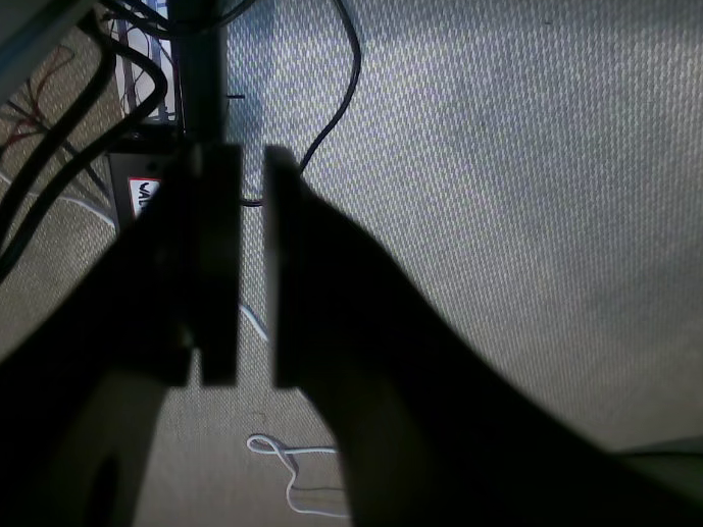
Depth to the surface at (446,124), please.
About 601 mm from the camera.
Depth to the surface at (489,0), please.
About 526 mm from the camera.
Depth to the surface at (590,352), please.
About 857 mm from the camera.
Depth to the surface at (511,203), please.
About 676 mm from the camera.
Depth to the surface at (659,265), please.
About 764 mm from the camera.
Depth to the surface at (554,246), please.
About 724 mm from the camera.
